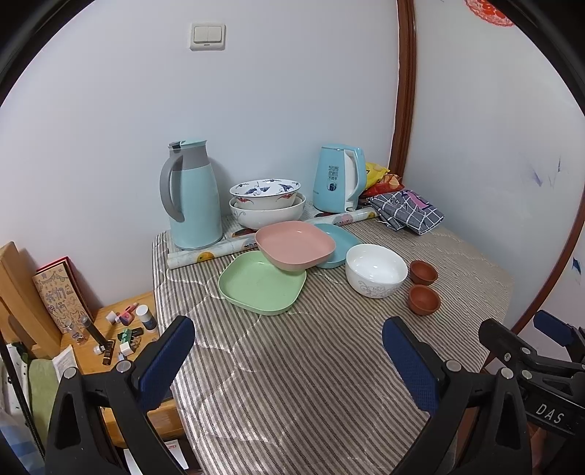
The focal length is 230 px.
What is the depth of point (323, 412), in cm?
23.2
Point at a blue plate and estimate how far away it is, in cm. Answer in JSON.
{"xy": [344, 239], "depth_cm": 53.5}
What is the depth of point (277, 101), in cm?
53.0
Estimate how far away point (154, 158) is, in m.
0.449
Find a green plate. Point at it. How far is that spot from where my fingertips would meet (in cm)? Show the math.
Where the fingertips would meet: pixel (288, 312), depth ≈ 13.1 cm
Green plate: pixel (251, 282), depth ≈ 41.4 cm
Ahead = object depth − fingertip depth = 41.4 − 13.1 = 28.3 cm
Right of the fingertips ≈ -7.1 cm
Down from the fingertips ≈ 2.0 cm
Distance = √(ahead² + right² + down²) = √(28.3² + (-7.1)² + 2.0²) = 29.2 cm
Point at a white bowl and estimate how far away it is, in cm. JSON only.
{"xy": [376, 271], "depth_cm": 43.1}
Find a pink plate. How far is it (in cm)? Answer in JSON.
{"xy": [291, 244], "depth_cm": 46.6}
